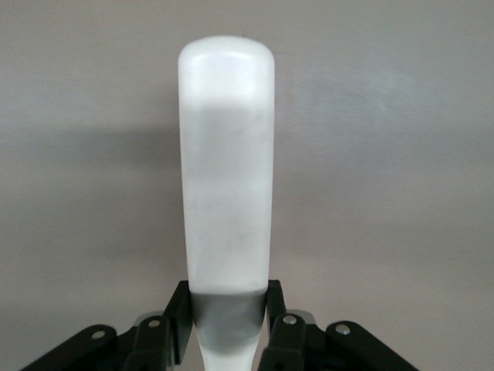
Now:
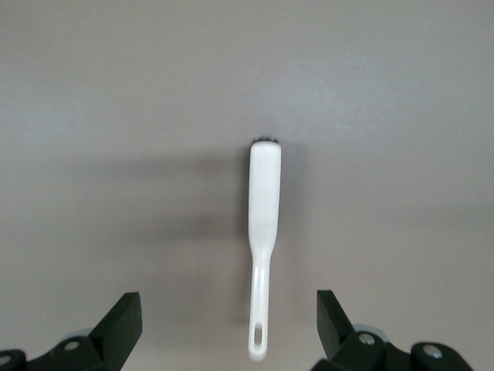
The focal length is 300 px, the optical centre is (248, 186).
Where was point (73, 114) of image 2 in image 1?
[74, 117]
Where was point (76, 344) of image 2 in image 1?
on the gripper
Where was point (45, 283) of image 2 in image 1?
out of view
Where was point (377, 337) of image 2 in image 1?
on the gripper
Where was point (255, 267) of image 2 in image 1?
out of view
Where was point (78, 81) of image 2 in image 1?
[84, 61]
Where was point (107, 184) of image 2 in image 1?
[129, 236]
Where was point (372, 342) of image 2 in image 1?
on the gripper
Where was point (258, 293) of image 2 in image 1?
out of view
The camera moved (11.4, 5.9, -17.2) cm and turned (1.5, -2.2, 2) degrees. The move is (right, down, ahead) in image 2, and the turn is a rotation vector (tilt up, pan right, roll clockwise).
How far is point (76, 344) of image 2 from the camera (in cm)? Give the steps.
Same point in image 1: it moves with the camera, so can't triangulate
Estimated depth ≈ 10.4 cm
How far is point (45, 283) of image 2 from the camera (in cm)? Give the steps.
Same point in image 1: out of view, so can't triangulate
Estimated depth ≈ 48.1 cm
